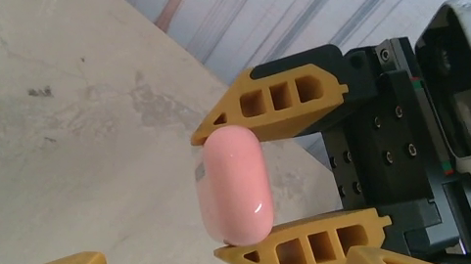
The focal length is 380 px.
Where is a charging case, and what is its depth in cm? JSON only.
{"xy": [234, 188], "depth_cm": 13.3}
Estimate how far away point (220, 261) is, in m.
0.44
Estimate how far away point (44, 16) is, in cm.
56.7
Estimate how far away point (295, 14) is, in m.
0.70
